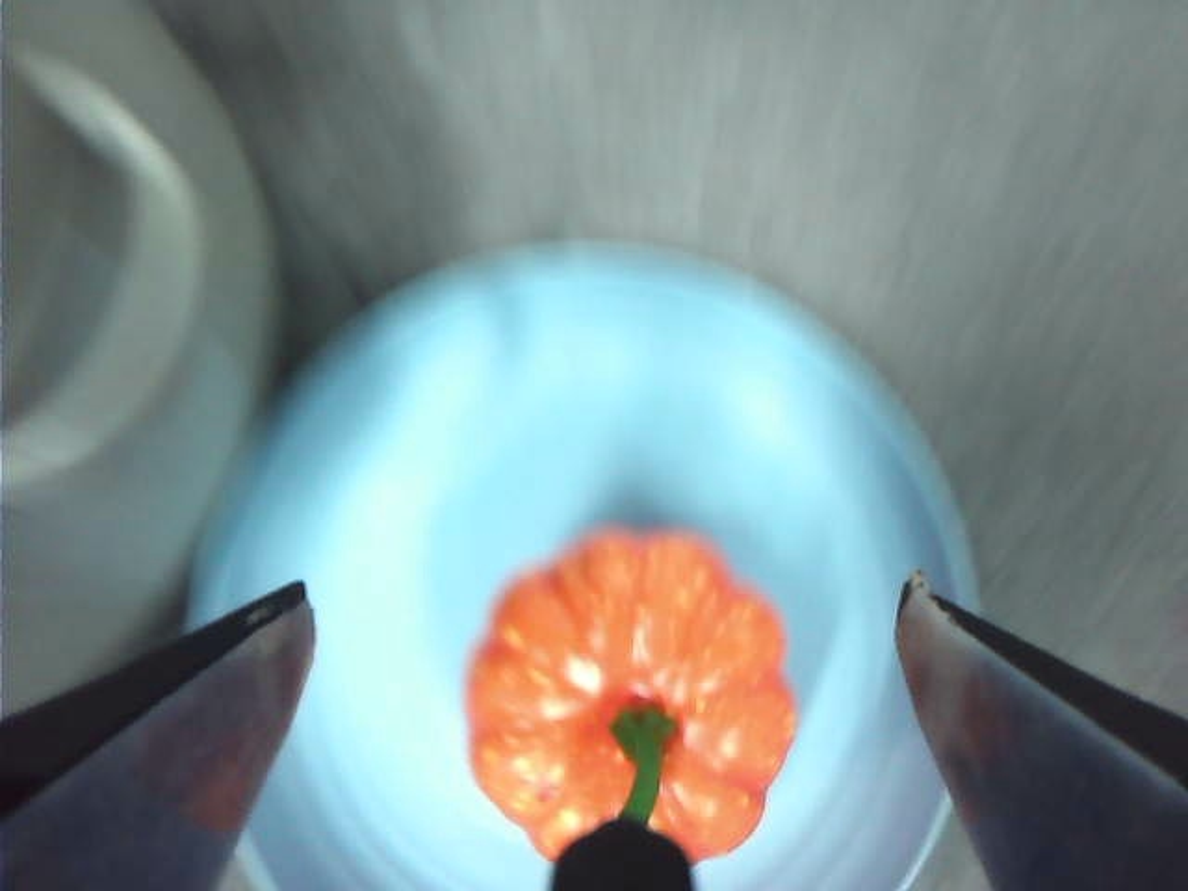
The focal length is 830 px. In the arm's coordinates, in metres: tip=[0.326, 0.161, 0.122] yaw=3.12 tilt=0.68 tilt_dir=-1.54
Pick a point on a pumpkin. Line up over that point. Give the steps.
Pumpkin: pixel (632, 713)
Going straight down, the gripper lands at: (613, 632)
Error right in the picture ≈ 0.003 m
Error up in the picture ≈ -0.017 m
Picture right, in the arm's axes = (cos(yaw), sin(yaw)) = (cos(3.12), sin(3.12)) = (-1.000, 0.022)
Picture up, in the arm's axes = (-sin(yaw), cos(yaw)) = (-0.022, -1.000)
Move = error right · picture right + error up · picture up = 0.003 · (-1.000, 0.022) + (-0.017) · (-0.022, -1.000) = (-0.003, 0.017) m
Goal = tip + move = (0.326, 0.161) + (-0.003, 0.017) = (0.323, 0.178) m
Length of the move = √((-0.003)² + 0.017²) = 0.017 m
Lined up before moving (within 0.02 m)? 0.017 < 0.02, so yes
